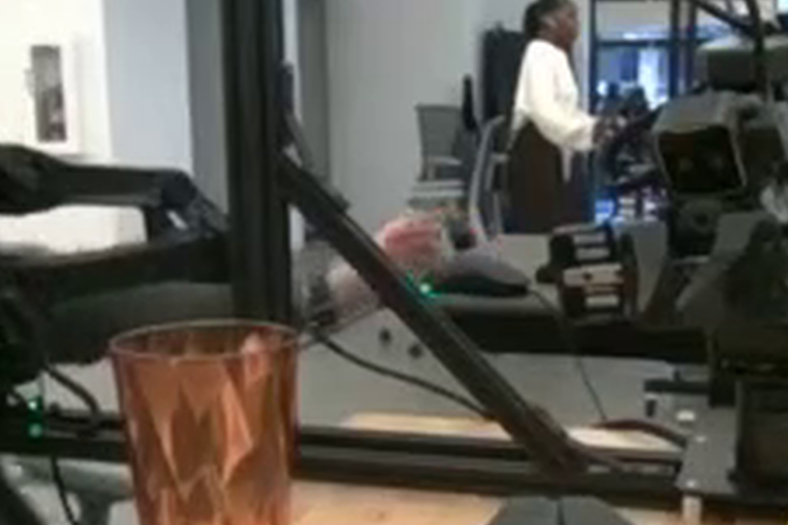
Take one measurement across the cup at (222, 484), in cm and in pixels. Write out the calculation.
Physical size ~ 7.3 cm
Endpoints: (134, 484), (288, 484)
Size in pixels = 288 - 134 = 154 px
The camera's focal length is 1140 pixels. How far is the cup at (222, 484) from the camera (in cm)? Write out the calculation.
Distance from the camera = focal length * physical size / size in pixels = 1140 * 7.3 / 154 = 54.0 cm
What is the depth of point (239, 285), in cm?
80.1
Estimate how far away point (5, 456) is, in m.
0.895
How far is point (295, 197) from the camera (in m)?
0.780
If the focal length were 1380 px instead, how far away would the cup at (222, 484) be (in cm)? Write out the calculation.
Distance from the camera = focal length * physical size / size in pixels = 1380 * 7.3 / 154 = 65.4 cm
